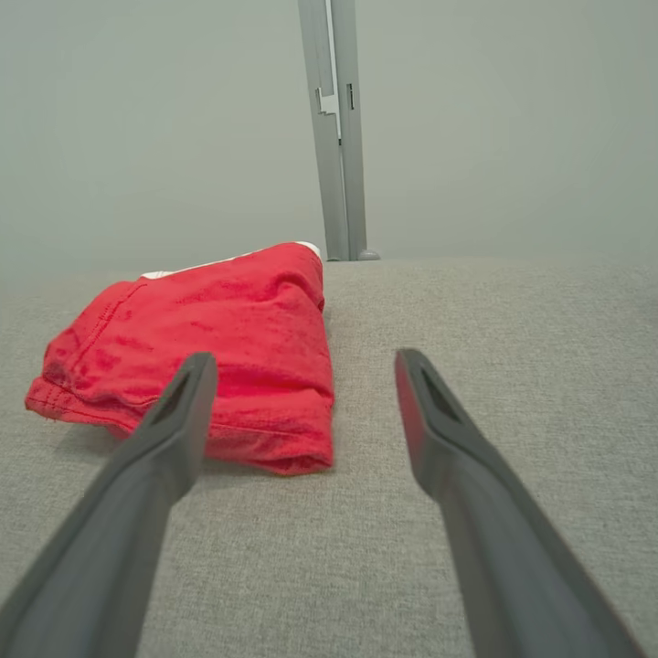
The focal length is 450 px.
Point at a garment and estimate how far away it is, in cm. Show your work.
Pixel: (234, 309)
Endpoints: (32, 383), (328, 355)
Apparent span = √((328 − 32)² + (383 − 355)²) = 297 px
True span ≈ 17.1 cm
Depth = focal length × true span / apparent span = 450 × 17.1 / 297 = 25.9 cm
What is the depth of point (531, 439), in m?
0.232
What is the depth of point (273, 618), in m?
0.182
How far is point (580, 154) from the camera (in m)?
0.636
